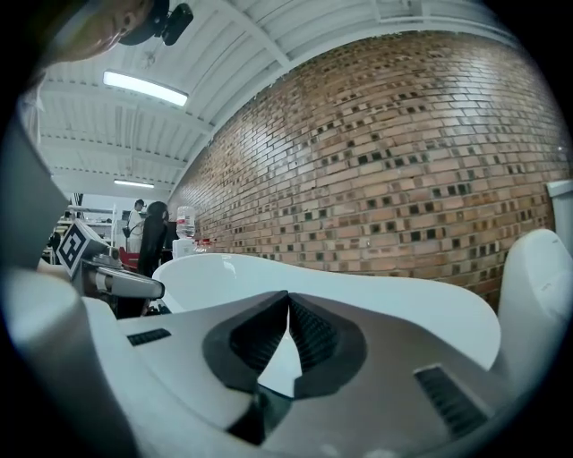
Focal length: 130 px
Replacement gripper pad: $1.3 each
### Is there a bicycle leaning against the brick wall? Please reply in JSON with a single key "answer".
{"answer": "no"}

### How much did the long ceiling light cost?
I can't tell what the ceiling light cost from a photo.

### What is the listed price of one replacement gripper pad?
$1.3 each

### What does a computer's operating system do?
It manages the computer's hardware and lets other programs run on it.

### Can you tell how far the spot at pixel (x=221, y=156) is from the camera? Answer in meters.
1.50m

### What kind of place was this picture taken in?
It's an indoor space with a brick wall and a white ceiling with beams, like a workshop or warehouse.

